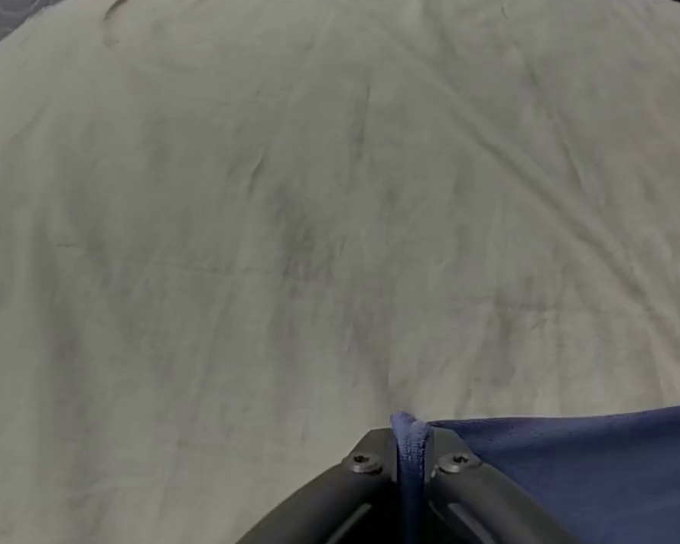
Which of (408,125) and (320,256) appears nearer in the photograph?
(320,256)

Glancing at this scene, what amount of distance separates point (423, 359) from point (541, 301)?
0.07 meters

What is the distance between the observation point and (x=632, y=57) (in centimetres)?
39.1

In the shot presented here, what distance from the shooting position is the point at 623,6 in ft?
1.71

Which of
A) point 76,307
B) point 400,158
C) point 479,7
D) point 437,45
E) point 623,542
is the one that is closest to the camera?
point 623,542

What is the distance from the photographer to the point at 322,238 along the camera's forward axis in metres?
0.23

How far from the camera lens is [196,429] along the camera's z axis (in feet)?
0.56

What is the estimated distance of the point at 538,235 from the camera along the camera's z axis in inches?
8.94

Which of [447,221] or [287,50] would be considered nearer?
[447,221]

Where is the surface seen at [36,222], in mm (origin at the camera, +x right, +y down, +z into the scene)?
(-213, -30, 259)

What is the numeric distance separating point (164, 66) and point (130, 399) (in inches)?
13.64

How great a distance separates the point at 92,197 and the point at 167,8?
0.43 m

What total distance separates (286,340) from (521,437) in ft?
0.35

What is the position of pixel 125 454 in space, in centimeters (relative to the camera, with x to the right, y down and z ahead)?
(-9.3, 7.8, 16.4)

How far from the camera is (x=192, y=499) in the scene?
15.3cm

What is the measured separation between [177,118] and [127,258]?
14.4cm

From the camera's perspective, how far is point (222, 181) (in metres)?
0.27

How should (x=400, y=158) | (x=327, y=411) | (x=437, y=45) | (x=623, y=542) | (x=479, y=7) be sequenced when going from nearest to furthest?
(x=623, y=542) → (x=327, y=411) → (x=400, y=158) → (x=437, y=45) → (x=479, y=7)

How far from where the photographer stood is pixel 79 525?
0.14 m

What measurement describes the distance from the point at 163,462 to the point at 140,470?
0.45 inches

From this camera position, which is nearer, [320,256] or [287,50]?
[320,256]

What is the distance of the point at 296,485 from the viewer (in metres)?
0.16

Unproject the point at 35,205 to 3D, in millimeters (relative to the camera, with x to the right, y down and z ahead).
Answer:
(-224, -44, 270)
